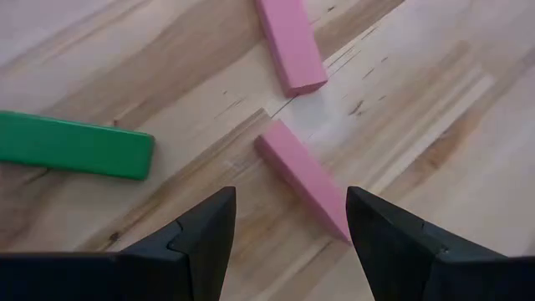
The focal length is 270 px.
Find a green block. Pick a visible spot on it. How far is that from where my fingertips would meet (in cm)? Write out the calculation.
Where the fingertips would meet: at (294, 200), depth ≈ 11.0 cm
Green block: at (75, 145), depth ≈ 13.1 cm
Forward = object depth - fingertip depth = 13.1 - 11.0 = 2.1 cm
Right of the fingertips ≈ -10.4 cm
Down from the fingertips ≈ -2.2 cm
Distance = √(forward² + right² + down²) = √(2.1² + (-10.4)² + (-2.2)²) = 10.8 cm
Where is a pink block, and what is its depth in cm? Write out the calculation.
Pixel: (303, 177)
Edges: (297, 193), (324, 170)
Apparent size = √((324 - 297)² + (193 - 170)²) = 35 px
Real size ≈ 2.1 cm
Distance = focal length × real size / apparent size = 270 × 2.1 / 35 = 16.2 cm
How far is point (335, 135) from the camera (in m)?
0.174
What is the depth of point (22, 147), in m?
0.126
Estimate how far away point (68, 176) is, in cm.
14.1
